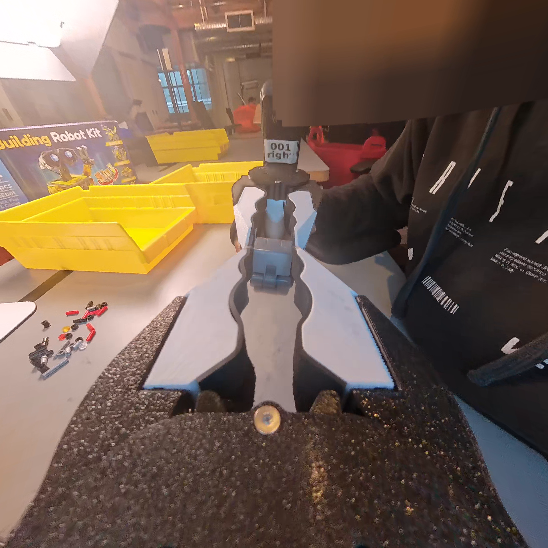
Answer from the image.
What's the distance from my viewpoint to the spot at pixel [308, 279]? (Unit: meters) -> 0.106 m.
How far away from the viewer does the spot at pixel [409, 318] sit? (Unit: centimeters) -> 26.3 cm.
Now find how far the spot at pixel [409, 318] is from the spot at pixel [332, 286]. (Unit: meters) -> 0.211 m.
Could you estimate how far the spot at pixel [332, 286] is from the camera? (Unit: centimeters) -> 10.2 cm.
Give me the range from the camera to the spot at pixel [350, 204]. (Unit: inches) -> 15.5 in.
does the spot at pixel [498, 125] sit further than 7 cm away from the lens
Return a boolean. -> True
